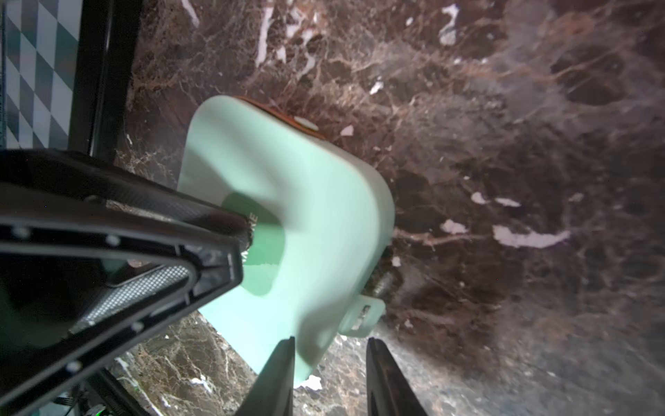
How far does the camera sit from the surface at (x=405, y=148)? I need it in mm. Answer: 98 mm.
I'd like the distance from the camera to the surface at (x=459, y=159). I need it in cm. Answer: 9.0 cm.
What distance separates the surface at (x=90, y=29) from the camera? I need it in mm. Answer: 150 mm.
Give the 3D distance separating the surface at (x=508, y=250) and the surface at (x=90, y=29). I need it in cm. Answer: 26.0 cm.
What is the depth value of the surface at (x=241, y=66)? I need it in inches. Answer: 5.1 in.
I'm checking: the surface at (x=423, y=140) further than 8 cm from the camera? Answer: Yes.
